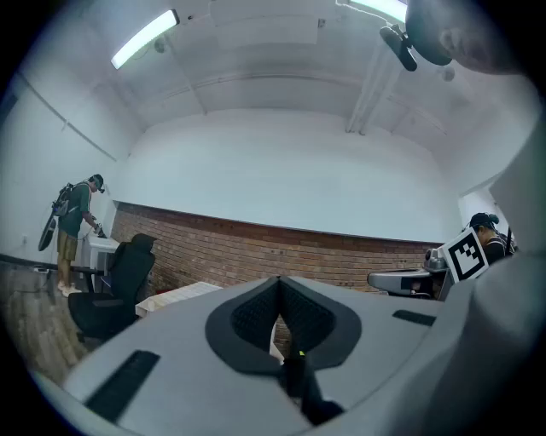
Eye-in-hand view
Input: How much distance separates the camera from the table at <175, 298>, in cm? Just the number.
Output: 66.2
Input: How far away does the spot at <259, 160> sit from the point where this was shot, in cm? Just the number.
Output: 130.9
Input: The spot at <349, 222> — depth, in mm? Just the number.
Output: 1098
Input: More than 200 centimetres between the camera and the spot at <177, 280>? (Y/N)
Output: N
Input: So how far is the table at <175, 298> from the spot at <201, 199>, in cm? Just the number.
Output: 91.9
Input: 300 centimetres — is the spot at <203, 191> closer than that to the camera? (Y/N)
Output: Y
